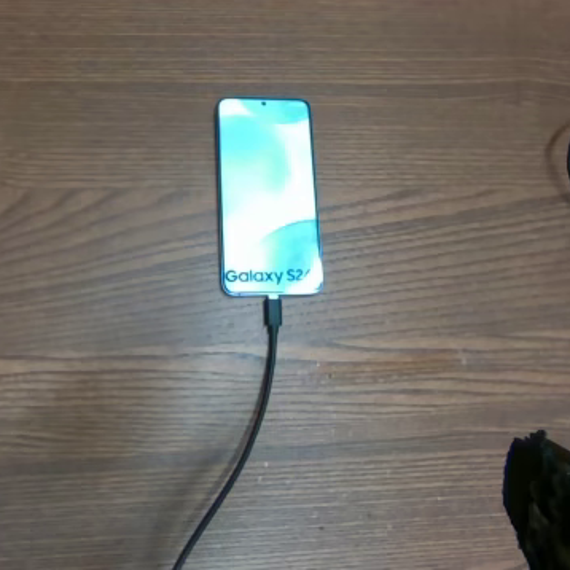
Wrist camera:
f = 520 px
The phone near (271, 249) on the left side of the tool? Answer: No.
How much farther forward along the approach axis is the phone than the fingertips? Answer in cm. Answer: The phone is 28.9 cm ahead.
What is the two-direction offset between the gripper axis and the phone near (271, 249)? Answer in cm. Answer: Go 2.7 cm right and 7.5 cm down.
